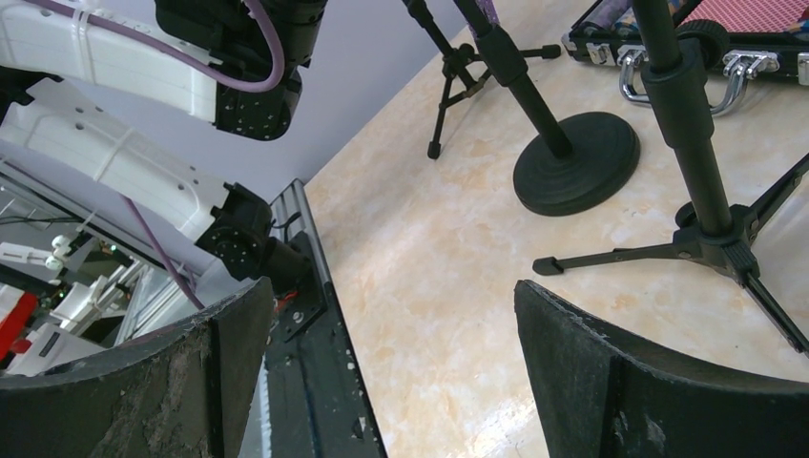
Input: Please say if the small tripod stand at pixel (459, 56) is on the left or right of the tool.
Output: Right.
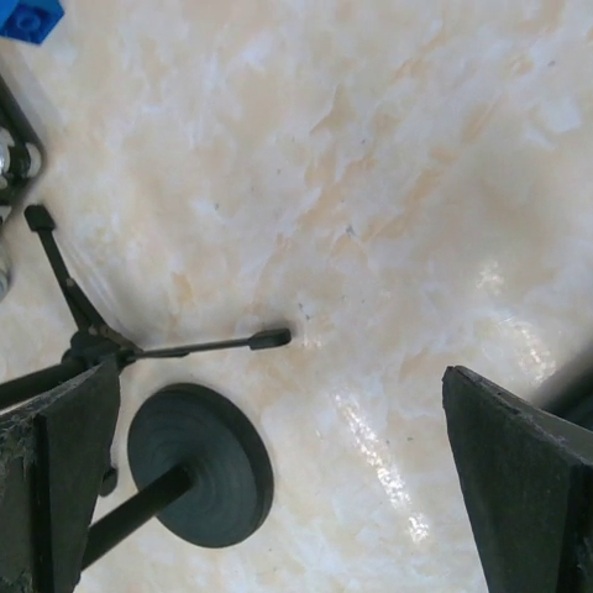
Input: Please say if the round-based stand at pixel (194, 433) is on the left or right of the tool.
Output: Left.
